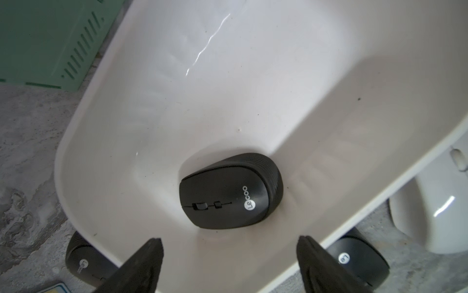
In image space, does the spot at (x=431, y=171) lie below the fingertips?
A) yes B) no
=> B
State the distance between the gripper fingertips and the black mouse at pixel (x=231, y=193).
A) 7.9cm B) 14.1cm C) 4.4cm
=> C
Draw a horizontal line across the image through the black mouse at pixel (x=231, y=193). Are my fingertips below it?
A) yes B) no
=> A
